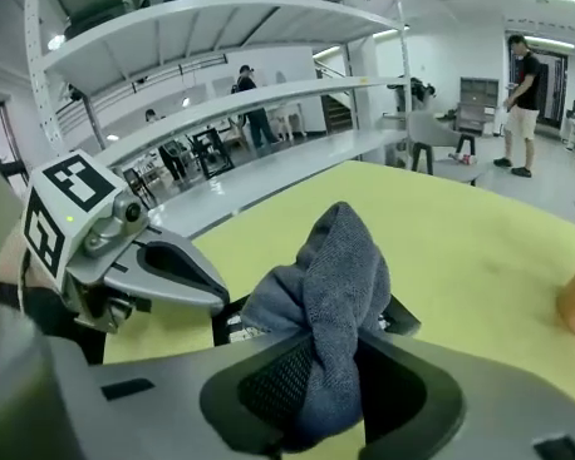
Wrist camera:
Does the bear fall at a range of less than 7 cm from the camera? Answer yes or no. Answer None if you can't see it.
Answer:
None
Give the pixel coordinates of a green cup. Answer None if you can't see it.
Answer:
None
Judging from the image, how far is the surface at [453, 167] from the cloth near [334, 281]? Answer None if you can't see it.
Answer:
139.1 cm
